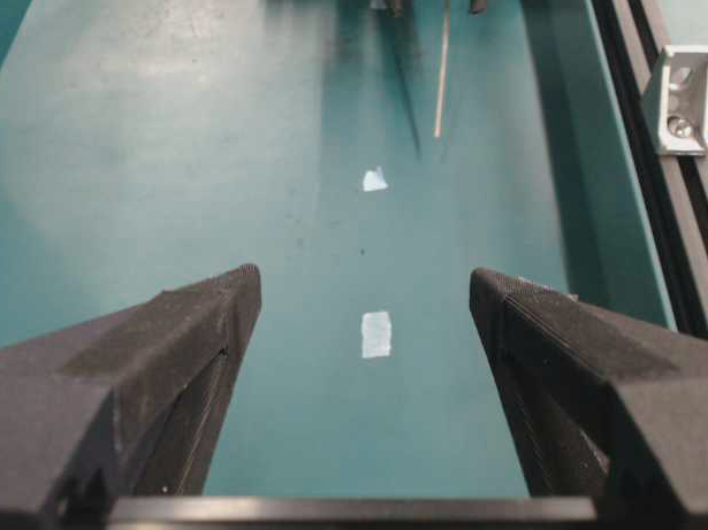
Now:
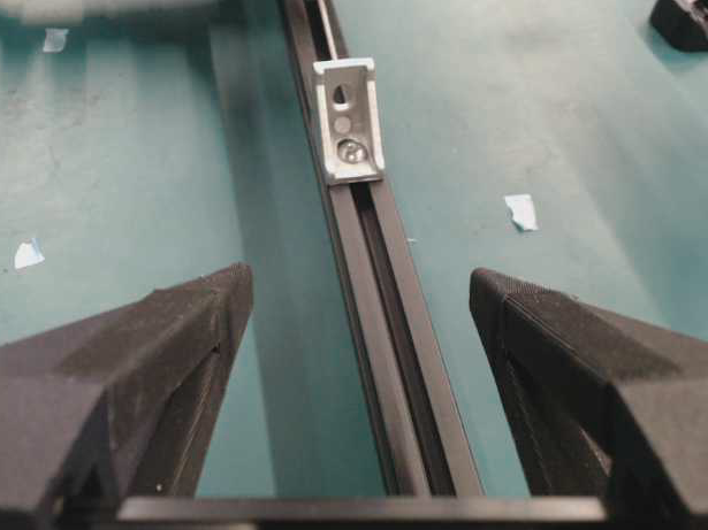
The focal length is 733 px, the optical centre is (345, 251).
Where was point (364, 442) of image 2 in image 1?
hidden
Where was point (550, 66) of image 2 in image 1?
out of view
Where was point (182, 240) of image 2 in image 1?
[501, 187]
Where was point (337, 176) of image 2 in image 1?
[668, 148]
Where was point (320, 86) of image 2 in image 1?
[666, 67]
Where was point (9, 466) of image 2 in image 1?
on the gripper
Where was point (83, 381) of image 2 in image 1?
on the gripper
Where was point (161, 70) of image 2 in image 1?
[473, 34]
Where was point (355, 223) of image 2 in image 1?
[683, 191]
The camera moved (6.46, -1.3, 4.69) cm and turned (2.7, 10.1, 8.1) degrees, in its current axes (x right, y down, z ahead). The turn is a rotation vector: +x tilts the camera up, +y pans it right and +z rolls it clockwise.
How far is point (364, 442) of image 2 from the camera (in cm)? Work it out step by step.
Match in image 1: hidden, so can't triangulate
Estimated depth: about 21.4 cm
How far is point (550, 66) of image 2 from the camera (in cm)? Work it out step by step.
Match in image 1: out of view, so can't triangulate
Estimated depth: about 33.8 cm
